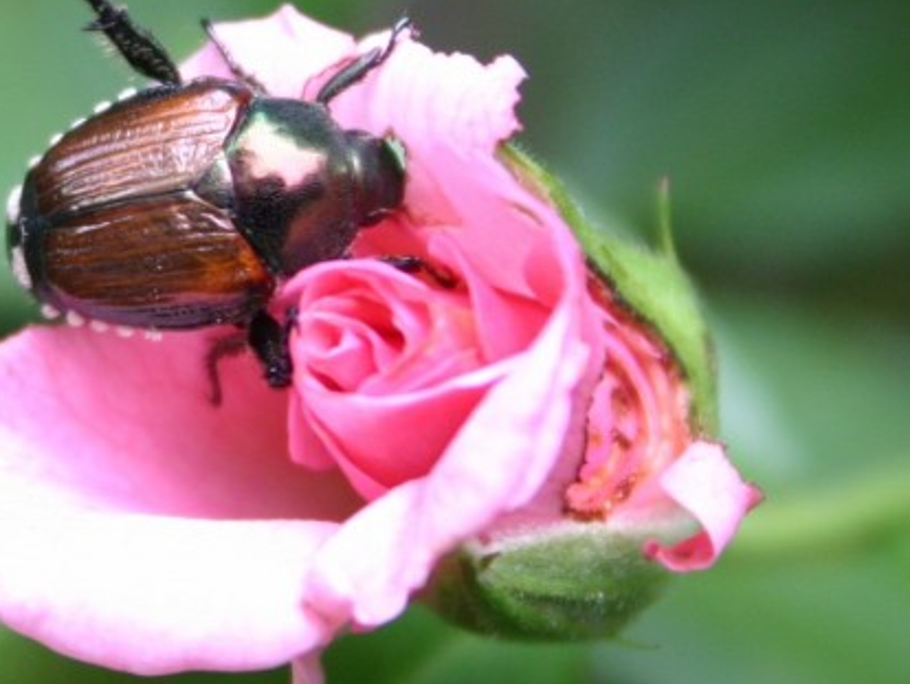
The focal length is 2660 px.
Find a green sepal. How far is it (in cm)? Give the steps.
Location: (640, 284)
Opposite edges: (513, 144), (717, 429)
Apparent size = √((717 − 513)² + (429 − 144)²) = 350 px
True size ≈ 1.0 cm
Depth = focal length × true size ÷ apparent size = 2660 × 1.0 ÷ 350 = 7.6 cm
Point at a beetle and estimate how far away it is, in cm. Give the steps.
Location: (196, 194)
Opposite edges: (7, 216), (403, 163)
Apparent size = √((403 − 7)² + (216 − 163)²) = 400 px
True size ≈ 1.2 cm
Depth = focal length × true size ÷ apparent size = 2660 × 1.2 ÷ 400 = 8.0 cm
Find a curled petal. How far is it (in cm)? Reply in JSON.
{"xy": [126, 500], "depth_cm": 7.4}
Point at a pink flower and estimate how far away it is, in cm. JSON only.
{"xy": [352, 429], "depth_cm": 7.0}
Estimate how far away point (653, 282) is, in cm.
7.7
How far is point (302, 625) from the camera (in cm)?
6.6
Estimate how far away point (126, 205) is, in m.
0.077
